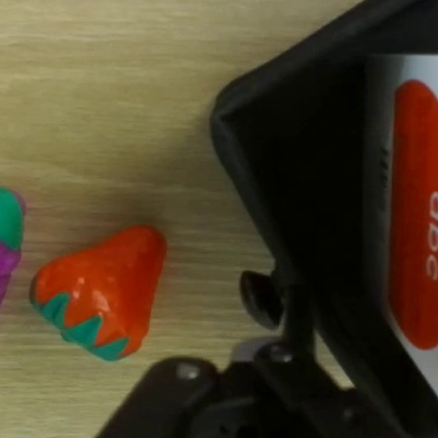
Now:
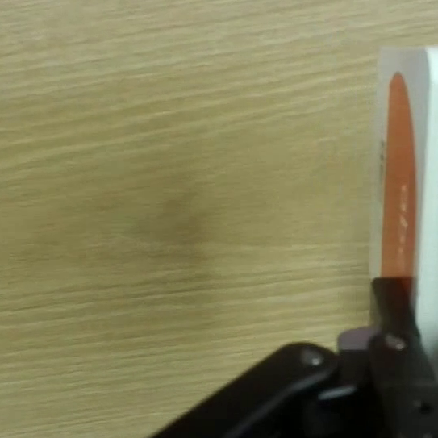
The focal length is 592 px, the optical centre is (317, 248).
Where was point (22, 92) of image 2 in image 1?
out of view
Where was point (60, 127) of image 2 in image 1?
out of view
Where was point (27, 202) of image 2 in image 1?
out of view
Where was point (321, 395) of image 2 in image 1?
on the gripper
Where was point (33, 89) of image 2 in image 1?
out of view
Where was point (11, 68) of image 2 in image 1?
out of view
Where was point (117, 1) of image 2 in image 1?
out of view
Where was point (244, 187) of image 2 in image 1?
out of view
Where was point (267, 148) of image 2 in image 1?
out of view
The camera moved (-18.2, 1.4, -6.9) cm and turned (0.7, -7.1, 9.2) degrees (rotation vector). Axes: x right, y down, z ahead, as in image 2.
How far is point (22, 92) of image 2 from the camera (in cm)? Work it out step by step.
Same point in image 1: out of view, so can't triangulate
Estimated depth ≈ 28.1 cm
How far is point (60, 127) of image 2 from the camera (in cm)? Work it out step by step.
Same point in image 1: out of view, so can't triangulate
Estimated depth ≈ 28.7 cm
